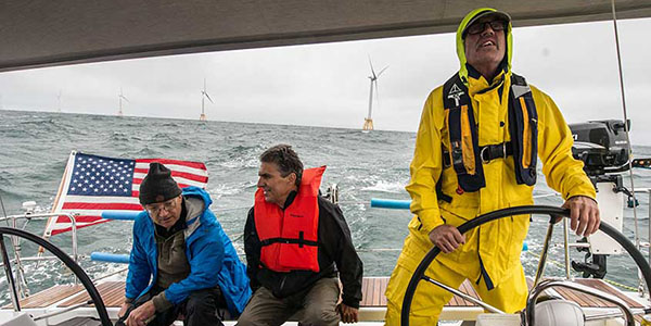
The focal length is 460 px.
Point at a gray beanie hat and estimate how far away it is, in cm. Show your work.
Location: (157, 185)
Edge pixels: (143, 204), (168, 168)
Apparent span = √((168 - 143)² + (204 - 168)²) = 44 px
Actual span ≈ 19.1 cm
Distance from the camera = focal length × actual span / apparent span = 460 × 19.1 / 44 = 199.7 cm
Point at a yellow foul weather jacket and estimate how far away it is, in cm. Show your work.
Location: (496, 174)
Edge pixels: (457, 270), (509, 26)
Apparent span = √((509 - 457)² + (270 - 26)²) = 249 px
Actual span ≈ 89.1 cm
Distance from the camera = focal length × actual span / apparent span = 460 × 89.1 / 249 = 164.6 cm
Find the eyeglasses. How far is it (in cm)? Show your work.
Location: (483, 26)
Edge pixels: (466, 29), (507, 23)
Apparent span = √((507 - 466)² + (29 - 23)²) = 41 px
Actual span ≈ 15.0 cm
Distance from the camera = focal length × actual span / apparent span = 460 × 15.0 / 41 = 168.3 cm
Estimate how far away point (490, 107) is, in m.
1.645
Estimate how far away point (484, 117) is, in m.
1.645
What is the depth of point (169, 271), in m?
2.148
